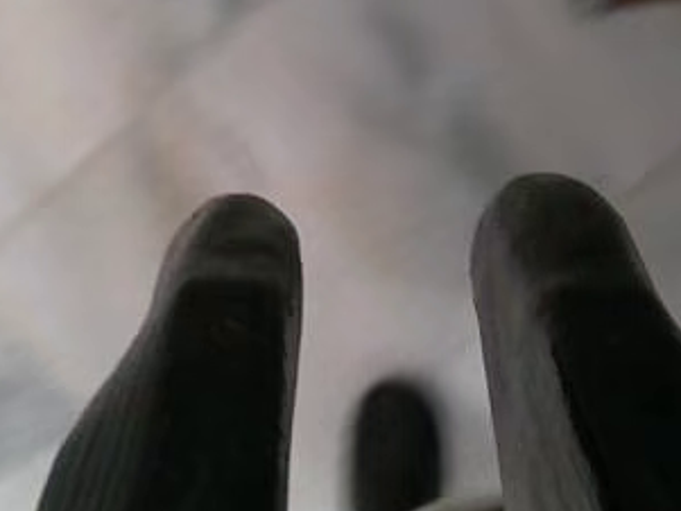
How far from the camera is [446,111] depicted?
2.222 ft

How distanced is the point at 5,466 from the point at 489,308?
650mm

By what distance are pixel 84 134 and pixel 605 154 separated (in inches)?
15.06

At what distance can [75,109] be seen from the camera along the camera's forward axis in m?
0.676

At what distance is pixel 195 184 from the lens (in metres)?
0.674

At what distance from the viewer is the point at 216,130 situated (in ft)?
2.214

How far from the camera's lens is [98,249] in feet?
2.216

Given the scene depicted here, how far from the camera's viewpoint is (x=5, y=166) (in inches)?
26.63

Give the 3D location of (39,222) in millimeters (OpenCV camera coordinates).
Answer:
(-219, -24, 676)

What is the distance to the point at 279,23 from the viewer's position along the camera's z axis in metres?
0.681

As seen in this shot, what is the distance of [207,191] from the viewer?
67.3 centimetres

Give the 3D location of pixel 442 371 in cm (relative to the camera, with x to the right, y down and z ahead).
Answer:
(7.1, 8.1, 66.9)

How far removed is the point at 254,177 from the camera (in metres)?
0.674

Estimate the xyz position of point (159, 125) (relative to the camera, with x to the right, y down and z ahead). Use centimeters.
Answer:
(-13.2, -9.5, 67.5)
